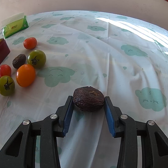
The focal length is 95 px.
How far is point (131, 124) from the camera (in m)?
0.07
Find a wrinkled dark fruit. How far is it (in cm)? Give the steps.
Position in the image: (88, 100)
Opposite edges: (72, 96), (104, 101)
Apparent size = √((104 - 72)² + (101 - 96)²) = 32 px
True size ≈ 3.8 cm
Depth = focal length · true size / apparent size = 95 · 3.8 / 32 = 11.3 cm
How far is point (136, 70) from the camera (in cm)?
16.5
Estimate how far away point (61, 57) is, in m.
0.19
